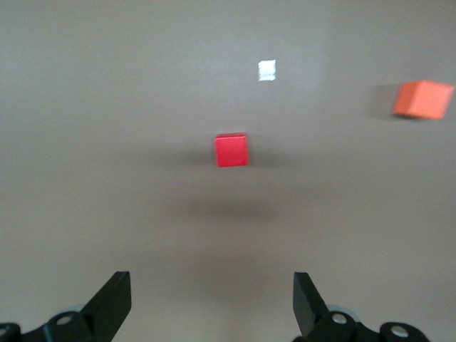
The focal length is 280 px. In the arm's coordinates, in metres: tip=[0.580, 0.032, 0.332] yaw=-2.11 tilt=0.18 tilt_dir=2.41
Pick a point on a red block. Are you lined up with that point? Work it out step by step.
Red block: at (231, 149)
Going straight down, the gripper lands at: (229, 166)
Error right in the image ≈ 0.004 m
Error up in the image ≈ 0.027 m
Image right, in the arm's axes = (cos(yaw), sin(yaw)) = (cos(-2.11), sin(-2.11)) = (-0.513, -0.858)
Image up, in the arm's axes = (-sin(yaw), cos(yaw)) = (0.858, -0.513)
Move = error right * image right + error up * image up = 0.004 * (-0.513, -0.858) + 0.027 * (0.858, -0.513) = (0.021, -0.017) m
Goal = tip + move = (0.580, 0.032) + (0.021, -0.017) = (0.601, 0.015) m
Length of the move = sqrt(0.021^2 + (-0.017)^2) = 0.027 m
Lined up (within 0.02 m)? 0.027 >= 0.02, so no
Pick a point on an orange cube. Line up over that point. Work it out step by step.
Orange cube: at (422, 99)
Going straight down, the gripper lands at: (229, 166)
Error right in the image ≈ 0.288 m
Error up in the image ≈ 0.099 m
Image right, in the arm's axes = (cos(yaw), sin(yaw)) = (cos(-2.11), sin(-2.11)) = (-0.513, -0.858)
Image up, in the arm's axes = (-sin(yaw), cos(yaw)) = (0.858, -0.513)
Move = error right * image right + error up * image up = 0.288 * (-0.513, -0.858) + 0.099 * (0.858, -0.513) = (-0.063, -0.298) m
Goal = tip + move = (0.580, 0.032) + (-0.063, -0.298) = (0.517, -0.266) m
Length of the move = sqrt((-0.063)^2 + (-0.298)^2) = 0.305 m
Lined up already (within 0.02 m)? 0.305 >= 0.02, so no
